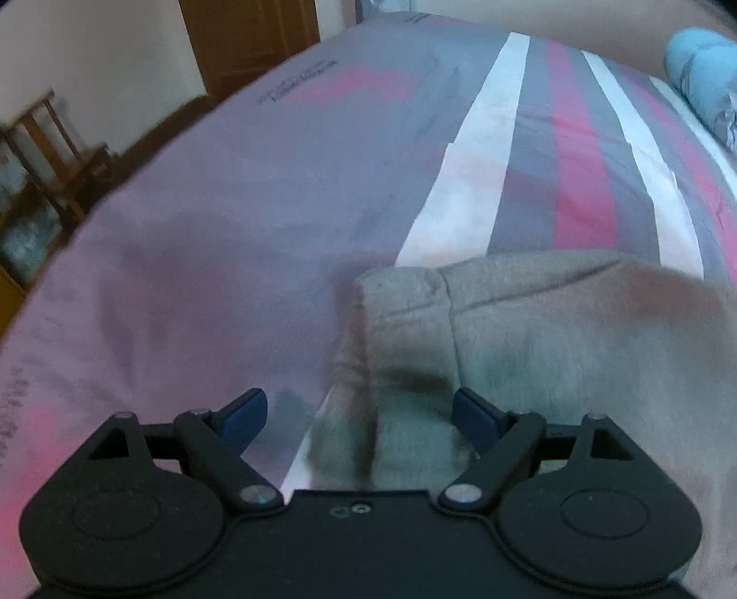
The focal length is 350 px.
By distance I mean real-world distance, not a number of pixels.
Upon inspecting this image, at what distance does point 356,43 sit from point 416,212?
1.770 ft

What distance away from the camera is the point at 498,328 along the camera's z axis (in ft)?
0.572

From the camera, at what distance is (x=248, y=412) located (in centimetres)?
12.2

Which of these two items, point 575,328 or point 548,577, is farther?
point 575,328

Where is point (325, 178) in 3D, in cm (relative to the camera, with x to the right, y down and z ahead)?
(-3.8, -10.7, 29.1)

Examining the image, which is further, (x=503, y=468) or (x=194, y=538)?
(x=503, y=468)

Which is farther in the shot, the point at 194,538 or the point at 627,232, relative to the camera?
the point at 627,232

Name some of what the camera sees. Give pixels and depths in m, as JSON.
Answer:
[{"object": "grey pants", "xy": [557, 350], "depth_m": 0.167}, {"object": "striped bed", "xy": [229, 228], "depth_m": 0.263}]

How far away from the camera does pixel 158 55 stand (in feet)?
4.512

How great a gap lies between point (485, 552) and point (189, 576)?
4.9 centimetres

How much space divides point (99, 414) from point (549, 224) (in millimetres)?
371

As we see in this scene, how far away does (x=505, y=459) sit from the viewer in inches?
2.76

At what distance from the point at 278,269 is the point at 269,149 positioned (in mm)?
168

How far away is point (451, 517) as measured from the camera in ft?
0.172

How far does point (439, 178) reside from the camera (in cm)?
28.5

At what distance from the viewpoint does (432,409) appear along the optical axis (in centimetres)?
15.8

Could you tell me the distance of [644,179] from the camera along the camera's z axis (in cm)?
28.6

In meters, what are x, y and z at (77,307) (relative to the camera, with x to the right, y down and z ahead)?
(-0.262, 0.005, 0.229)
